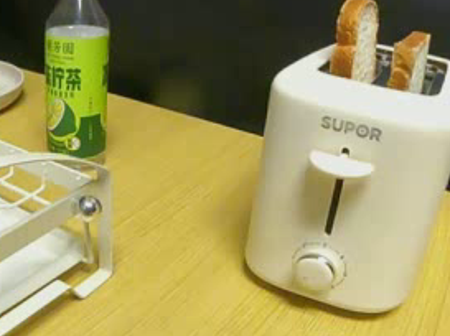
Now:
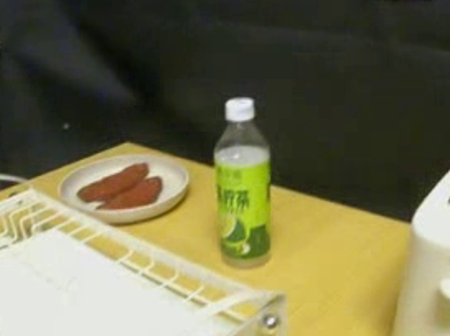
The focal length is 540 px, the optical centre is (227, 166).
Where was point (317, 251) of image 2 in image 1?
[159, 157]
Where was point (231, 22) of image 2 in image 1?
out of view
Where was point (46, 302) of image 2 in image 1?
out of view
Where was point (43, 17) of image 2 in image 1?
out of view
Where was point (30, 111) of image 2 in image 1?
out of view
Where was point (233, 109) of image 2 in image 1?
out of view
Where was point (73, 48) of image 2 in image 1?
out of view
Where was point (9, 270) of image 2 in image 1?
out of view
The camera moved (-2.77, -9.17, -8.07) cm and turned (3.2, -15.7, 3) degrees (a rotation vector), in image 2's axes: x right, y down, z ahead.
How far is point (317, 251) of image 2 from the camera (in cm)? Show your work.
Same point in image 1: (159, 157)
Lens distortion: too large to triangulate
Depth ~ 63.3 cm
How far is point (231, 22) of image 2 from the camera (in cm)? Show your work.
Same point in image 1: out of view, so can't triangulate
Depth ~ 77.2 cm
